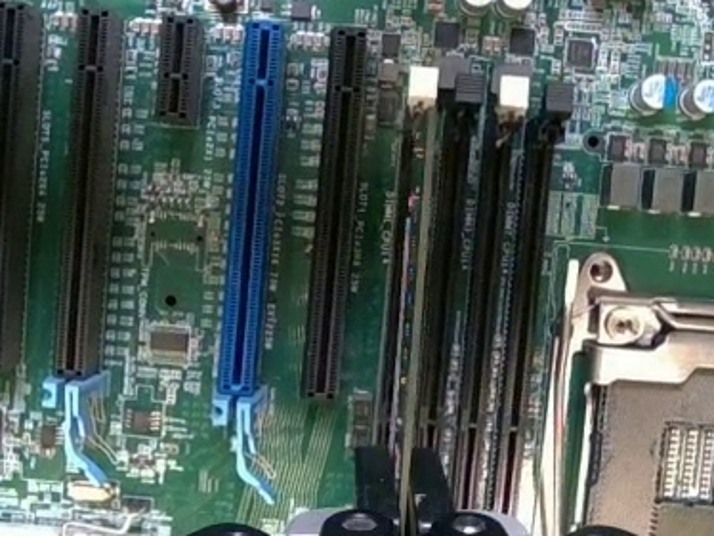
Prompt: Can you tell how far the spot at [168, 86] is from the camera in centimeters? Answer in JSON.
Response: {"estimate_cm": 17.9}

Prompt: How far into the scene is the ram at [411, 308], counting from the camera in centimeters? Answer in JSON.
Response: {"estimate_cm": 18.9}

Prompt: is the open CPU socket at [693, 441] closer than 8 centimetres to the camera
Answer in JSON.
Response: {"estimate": false}

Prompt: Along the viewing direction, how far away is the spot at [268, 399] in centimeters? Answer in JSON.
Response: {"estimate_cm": 19.3}

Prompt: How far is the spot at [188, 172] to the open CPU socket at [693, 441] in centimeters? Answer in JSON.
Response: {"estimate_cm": 14.5}

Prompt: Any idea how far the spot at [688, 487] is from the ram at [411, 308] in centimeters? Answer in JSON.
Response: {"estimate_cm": 8.4}

